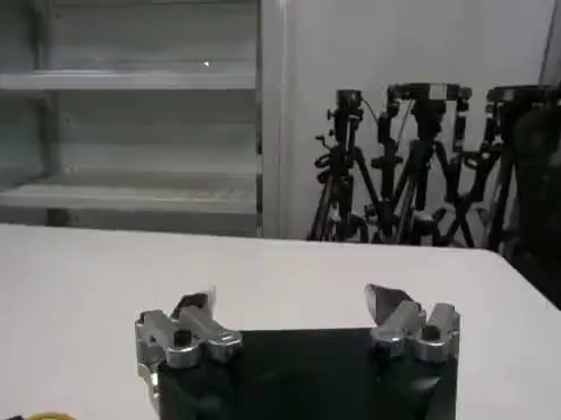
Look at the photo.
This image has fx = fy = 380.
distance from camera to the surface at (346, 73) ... 1.52 m
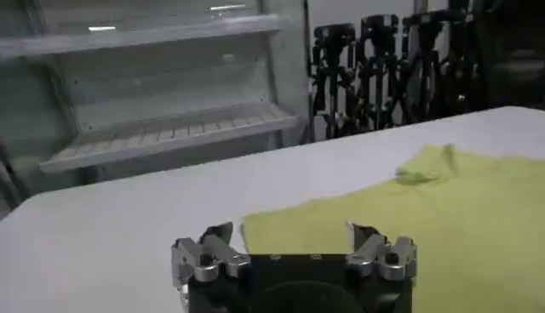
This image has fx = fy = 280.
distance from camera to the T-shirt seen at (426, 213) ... 0.37 m
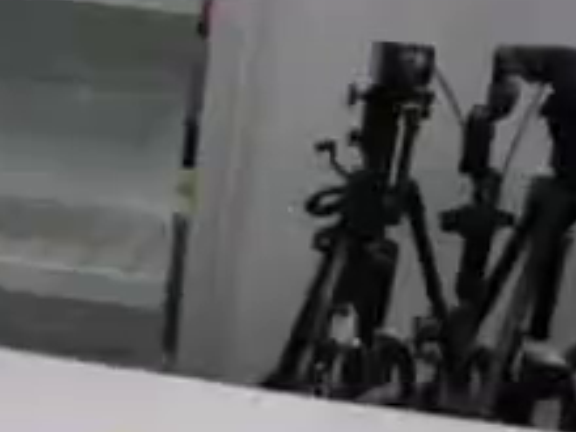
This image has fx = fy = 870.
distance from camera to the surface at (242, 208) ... 1.56 m
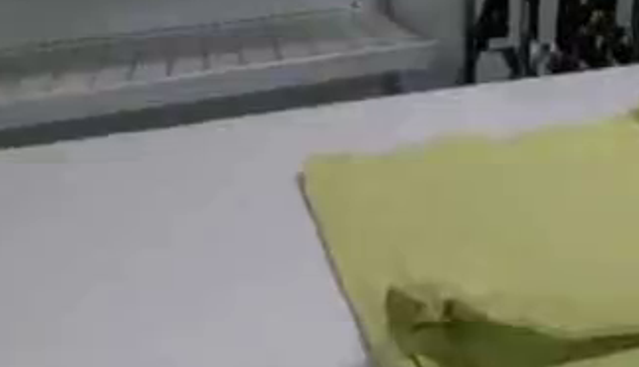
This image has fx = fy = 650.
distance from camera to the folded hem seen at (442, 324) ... 0.27 m
